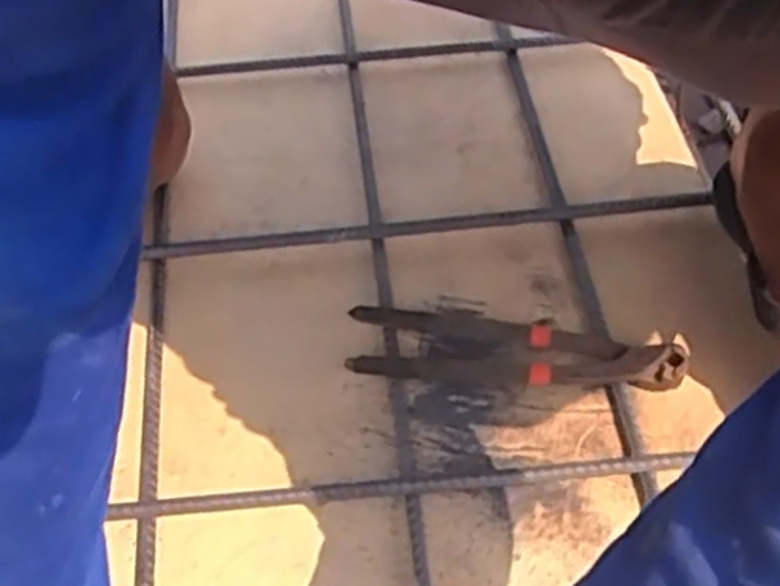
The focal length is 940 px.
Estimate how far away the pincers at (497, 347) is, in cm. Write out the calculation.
Opposite edges: (346, 358), (683, 378)
Physical size ≈ 23.0 cm
Size in the image = √((683 − 346)² + (378 − 358)²) = 338 px
Distance = focal length × physical size / size in the image = 940 × 23.0 / 338 = 64.0 cm
